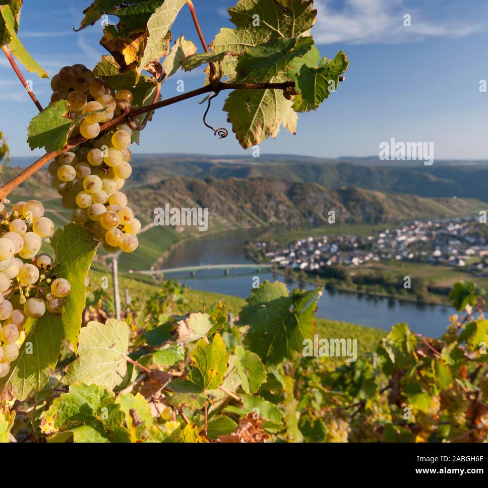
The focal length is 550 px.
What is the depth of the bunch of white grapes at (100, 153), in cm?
41.9
